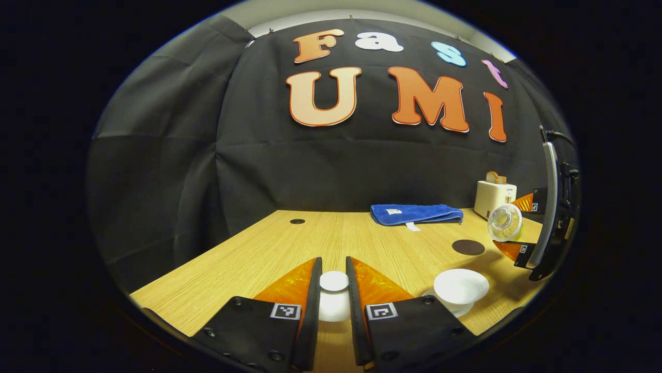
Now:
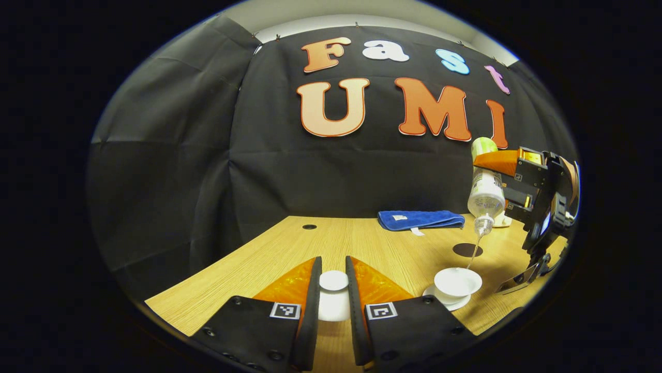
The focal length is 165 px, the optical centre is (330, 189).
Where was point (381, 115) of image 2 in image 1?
[373, 104]
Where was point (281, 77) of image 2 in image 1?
[271, 69]
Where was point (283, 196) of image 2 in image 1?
[271, 189]
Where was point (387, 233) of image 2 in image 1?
[380, 228]
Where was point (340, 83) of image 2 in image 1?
[331, 72]
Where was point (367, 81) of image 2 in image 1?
[359, 69]
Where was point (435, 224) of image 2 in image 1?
[431, 218]
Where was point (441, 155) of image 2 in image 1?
[437, 145]
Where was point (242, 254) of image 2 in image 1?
[222, 250]
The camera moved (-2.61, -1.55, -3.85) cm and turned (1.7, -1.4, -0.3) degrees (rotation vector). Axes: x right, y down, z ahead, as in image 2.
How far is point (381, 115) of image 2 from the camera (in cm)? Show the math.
In image 1: (373, 104)
Lens distortion: too large to triangulate
Depth by eye ≈ 62.4 cm
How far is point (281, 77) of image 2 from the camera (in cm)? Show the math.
In image 1: (271, 69)
Lens distortion: too large to triangulate
Depth by eye ≈ 63.7 cm
